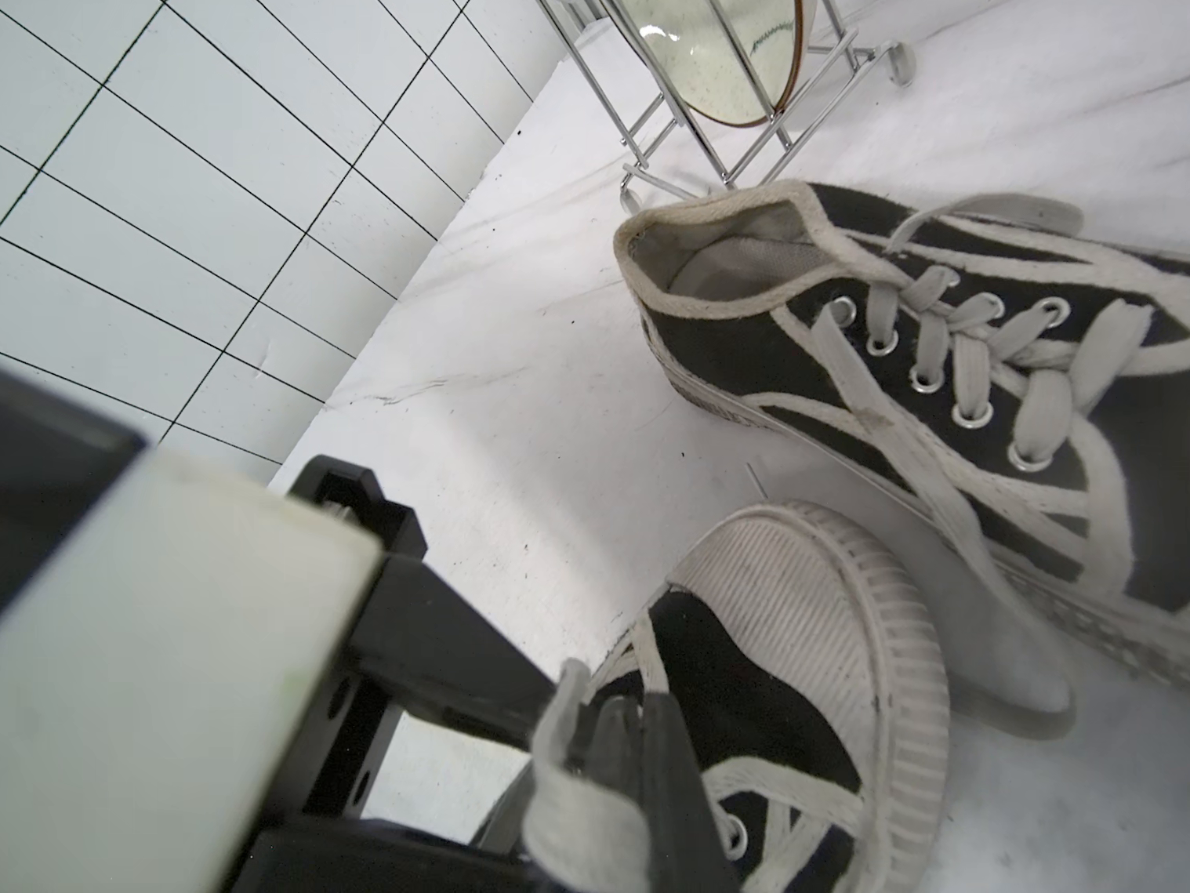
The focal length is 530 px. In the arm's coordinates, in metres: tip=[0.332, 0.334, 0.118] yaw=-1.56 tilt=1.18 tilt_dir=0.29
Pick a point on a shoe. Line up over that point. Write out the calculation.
Shoe: pixel (1138, 419)
Where the gripper would land: (770, 760)
Gap right in the image ≈ 0.100 m
Gap up in the image ≈ 0.059 m
Image right, in the arm's axes = (cos(yaw), sin(yaw)) = (cos(-1.56), sin(-1.56)) = (0.011, -1.000)
Image up, in the arm's axes = (-sin(yaw), cos(yaw)) = (1.000, 0.011)
Move = gap right × image right + gap up × image up = 0.100 × (0.011, -1.000) + 0.059 × (1.000, 0.011) = (0.060, -0.099) m
Goal = tip + move = (0.332, 0.334) + (0.060, -0.099) = (0.392, 0.235) m
Distance to move = √(0.060² + (-0.099)²) = 0.116 m
Lined up to begin with (within 0.02 m)? 0.116 ≥ 0.02, so no
